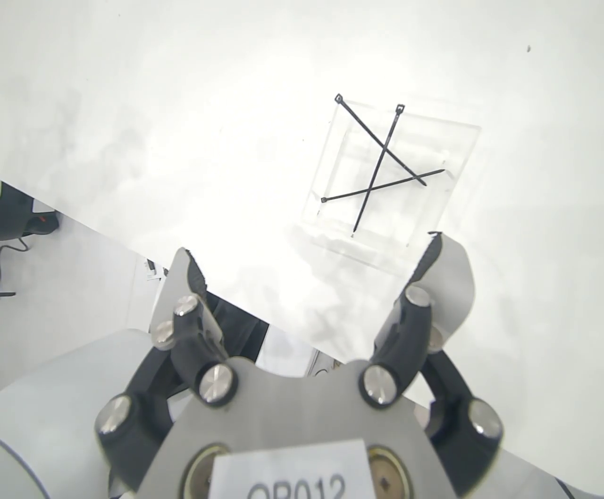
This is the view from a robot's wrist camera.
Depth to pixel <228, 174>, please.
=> Looks like 23.7 cm.
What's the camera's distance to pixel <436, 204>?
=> Roughly 17.0 cm.
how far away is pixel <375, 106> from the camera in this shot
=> About 18.2 cm.
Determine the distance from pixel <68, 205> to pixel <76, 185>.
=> 3.9 cm or so.
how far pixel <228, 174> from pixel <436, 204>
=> Somewhere around 21.2 cm.
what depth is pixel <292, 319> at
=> About 22.4 cm.
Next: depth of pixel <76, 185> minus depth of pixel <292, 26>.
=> Approximately 10.9 cm.
